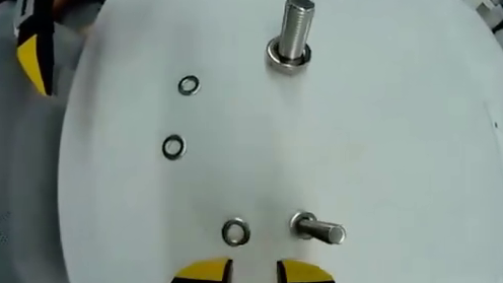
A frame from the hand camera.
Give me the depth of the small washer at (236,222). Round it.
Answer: 14 centimetres.
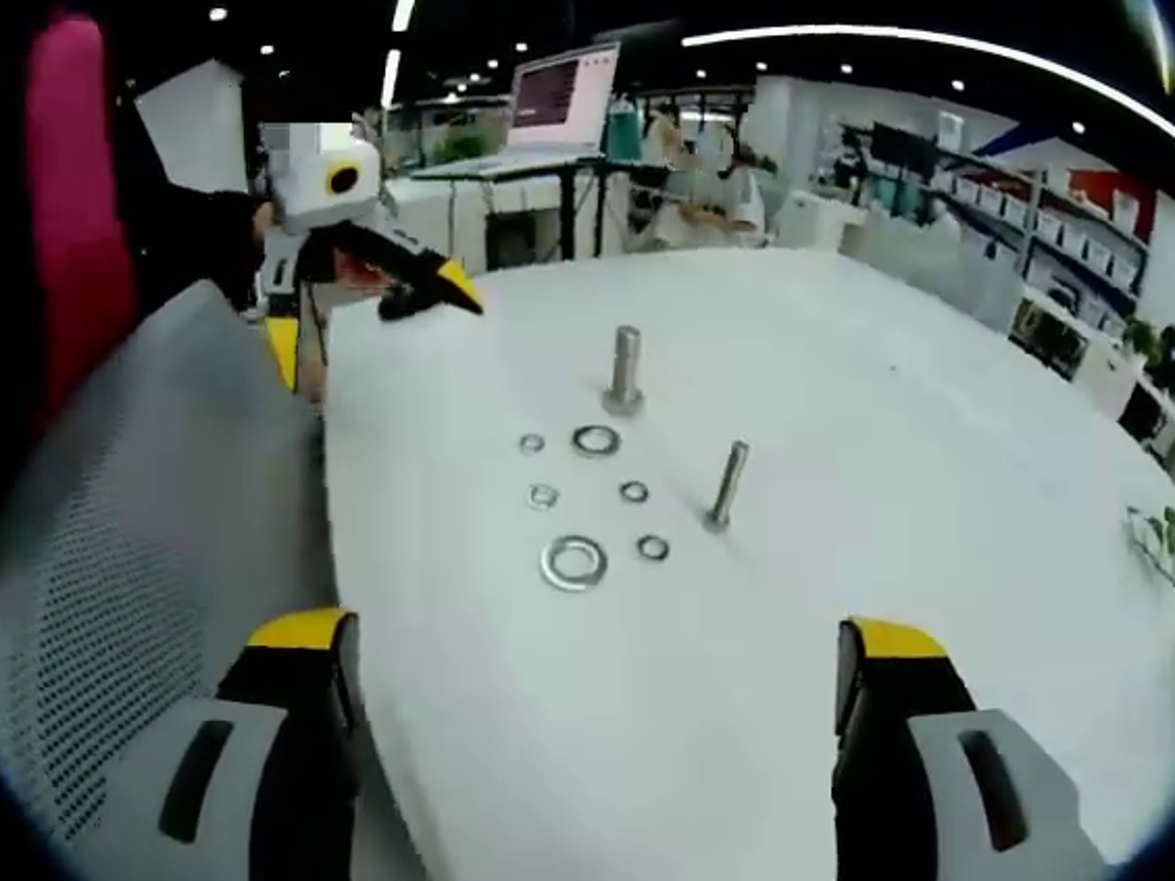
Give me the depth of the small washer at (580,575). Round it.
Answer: 20 centimetres.
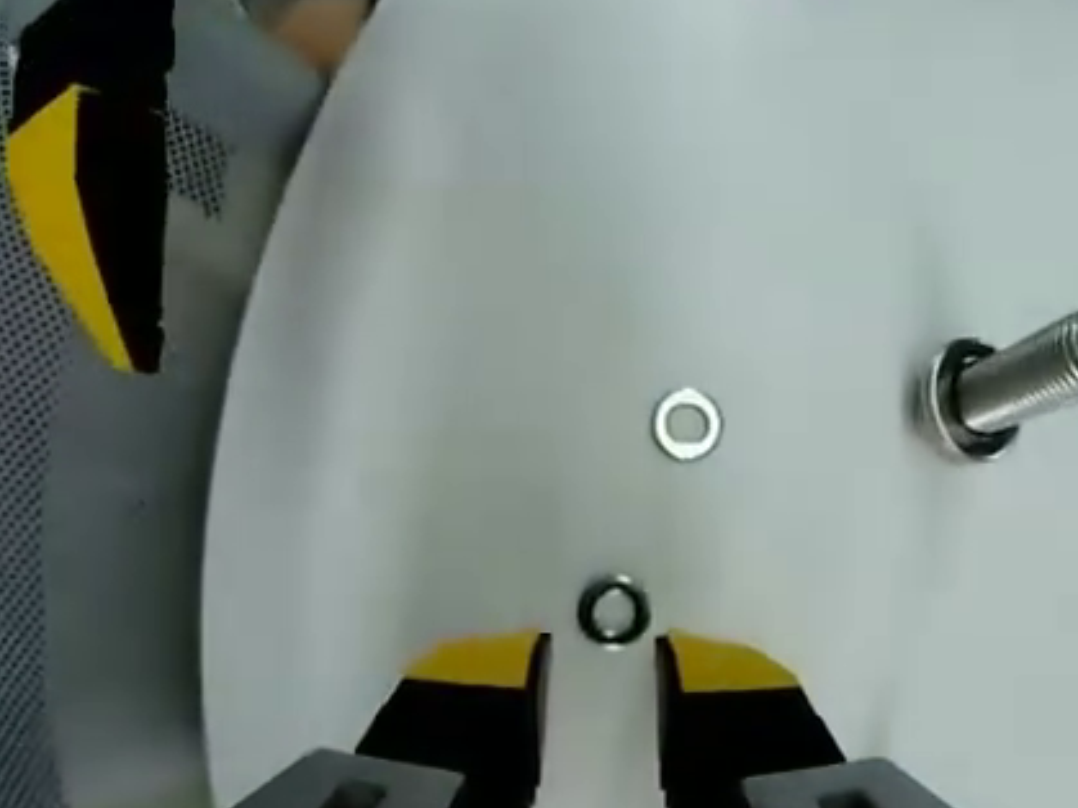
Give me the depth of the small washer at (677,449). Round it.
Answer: 14 centimetres.
